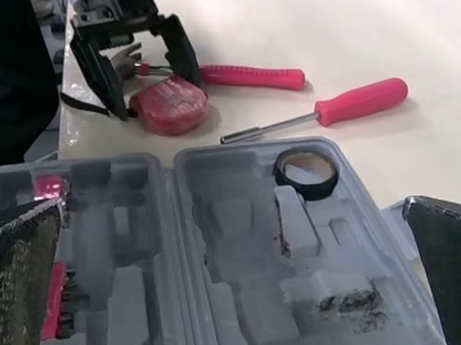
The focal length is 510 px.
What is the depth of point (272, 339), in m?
0.259
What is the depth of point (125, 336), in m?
0.256
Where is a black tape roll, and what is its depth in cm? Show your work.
Location: (312, 164)
Edges: (278, 156), (333, 187)
Span in pixels = sqrt((333 - 278)^2 + (187 - 156)^2) = 63 px
Physical span ≈ 4.4 cm
Depth = focal length * physical span / span in pixels = 510 * 4.4 / 63 = 35.6 cm
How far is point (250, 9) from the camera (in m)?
0.585
